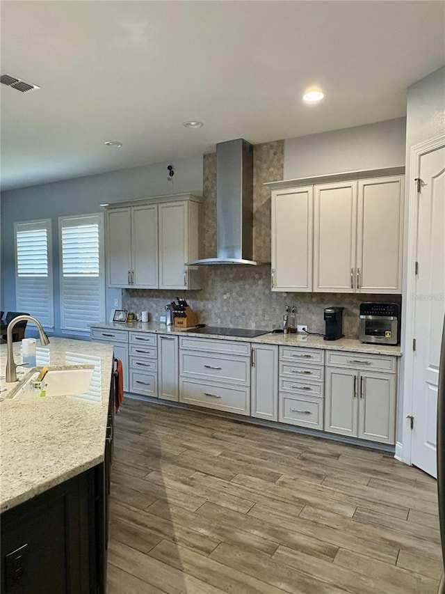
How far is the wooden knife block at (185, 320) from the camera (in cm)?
483.6
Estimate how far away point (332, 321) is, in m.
3.84
